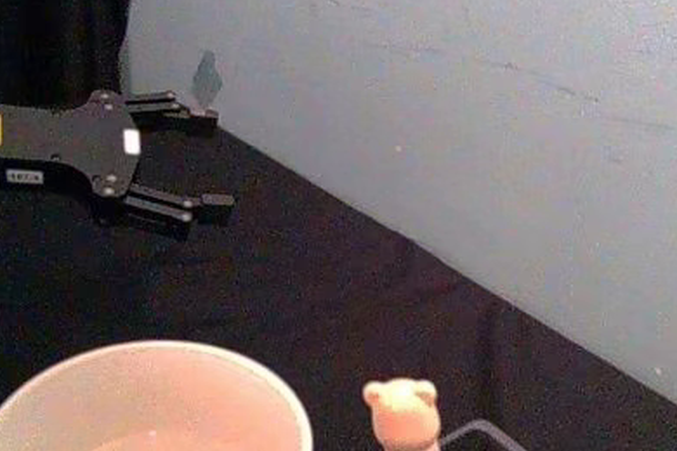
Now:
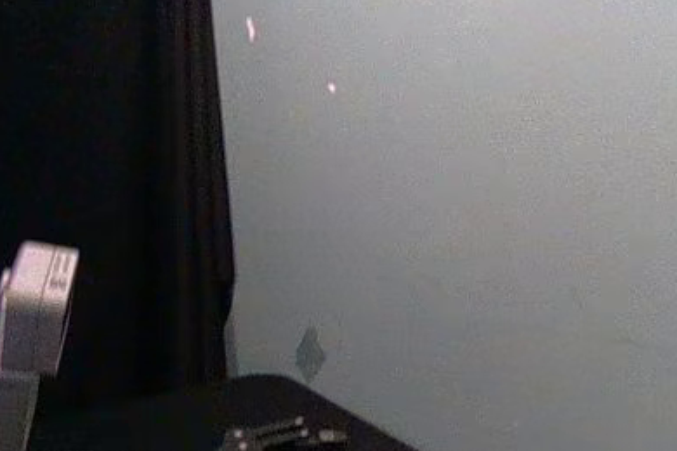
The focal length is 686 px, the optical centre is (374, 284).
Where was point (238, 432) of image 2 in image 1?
[105, 95]
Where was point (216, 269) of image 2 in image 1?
out of view
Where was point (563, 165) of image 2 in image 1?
out of view
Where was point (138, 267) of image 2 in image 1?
out of view
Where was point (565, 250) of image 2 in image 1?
out of view
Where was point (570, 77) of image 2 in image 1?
out of view
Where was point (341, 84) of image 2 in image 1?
out of view
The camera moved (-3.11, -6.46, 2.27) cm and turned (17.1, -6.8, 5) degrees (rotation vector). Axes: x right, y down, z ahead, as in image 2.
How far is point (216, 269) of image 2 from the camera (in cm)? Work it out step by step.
In image 1: out of view, so can't triangulate
Depth by eye ≈ 99.2 cm
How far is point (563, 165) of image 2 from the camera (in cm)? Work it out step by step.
In image 1: out of view, so can't triangulate
Depth by eye ≈ 53.5 cm
